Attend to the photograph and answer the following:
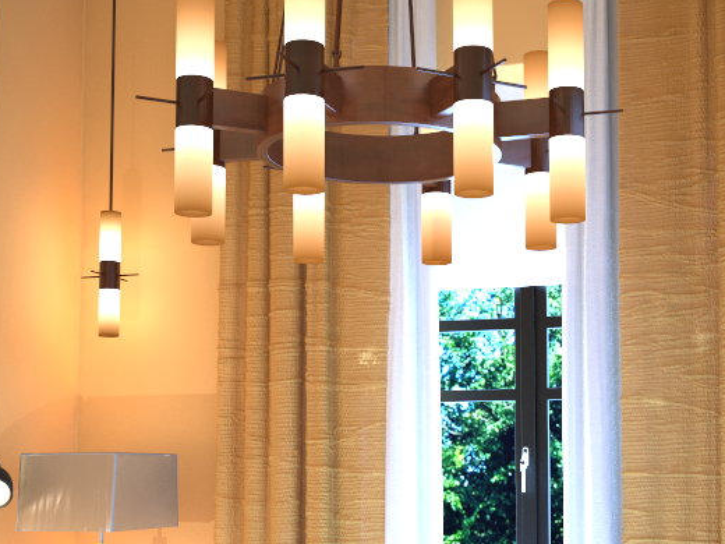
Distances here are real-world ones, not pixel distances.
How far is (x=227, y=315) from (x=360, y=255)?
61 cm

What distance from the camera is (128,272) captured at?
557 centimetres

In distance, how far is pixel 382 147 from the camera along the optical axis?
11.3ft

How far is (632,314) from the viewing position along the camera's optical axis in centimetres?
460

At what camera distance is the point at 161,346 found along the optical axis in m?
5.46

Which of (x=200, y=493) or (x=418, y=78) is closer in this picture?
(x=418, y=78)

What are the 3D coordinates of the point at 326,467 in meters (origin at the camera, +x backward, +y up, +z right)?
(-4.89, -0.78, -0.14)

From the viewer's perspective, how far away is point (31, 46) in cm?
545

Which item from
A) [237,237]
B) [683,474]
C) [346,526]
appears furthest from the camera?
[237,237]

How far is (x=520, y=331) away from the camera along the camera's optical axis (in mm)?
5140

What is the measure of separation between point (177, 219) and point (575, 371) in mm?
1915

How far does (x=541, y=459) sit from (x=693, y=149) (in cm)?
140

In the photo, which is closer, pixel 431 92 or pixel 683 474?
pixel 431 92

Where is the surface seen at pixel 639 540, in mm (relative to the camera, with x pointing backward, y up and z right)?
(-4462, -992, 1024)

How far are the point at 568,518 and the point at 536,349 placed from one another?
79cm

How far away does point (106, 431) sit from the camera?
5495 millimetres

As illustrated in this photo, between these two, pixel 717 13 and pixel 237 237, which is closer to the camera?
pixel 717 13

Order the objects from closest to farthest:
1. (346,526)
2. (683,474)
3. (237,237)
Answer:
1. (683,474)
2. (346,526)
3. (237,237)

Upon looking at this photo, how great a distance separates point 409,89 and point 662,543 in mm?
2341

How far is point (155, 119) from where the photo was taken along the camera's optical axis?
18.5 feet

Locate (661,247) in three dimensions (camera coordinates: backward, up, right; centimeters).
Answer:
(-460, 9, 112)

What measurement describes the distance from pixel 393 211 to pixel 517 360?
82 centimetres

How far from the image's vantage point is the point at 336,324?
16.5 feet
